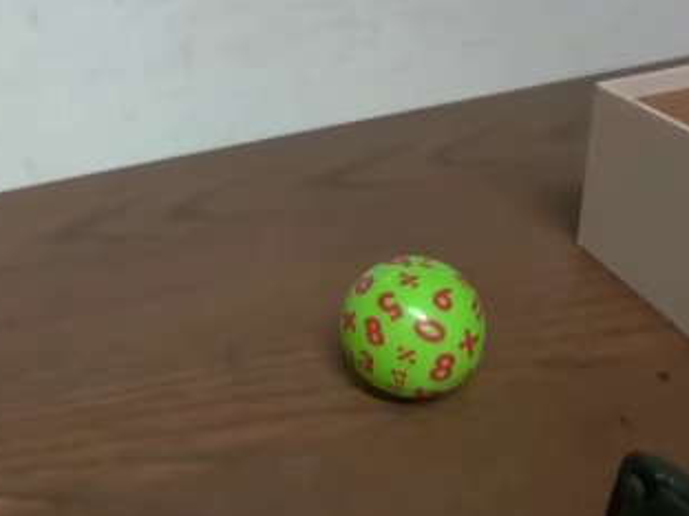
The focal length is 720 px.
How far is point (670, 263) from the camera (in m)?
0.358
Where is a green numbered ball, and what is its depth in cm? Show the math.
Position in the image: (414, 314)
Edge pixels: (341, 326), (484, 326)
Size in the image = 484 - 341 = 143 px
Real size ≈ 6.3 cm
Distance from the camera = focal length * real size / size in the image = 720 * 6.3 / 143 = 31.7 cm
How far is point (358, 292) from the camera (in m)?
0.328
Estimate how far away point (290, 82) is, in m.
0.607
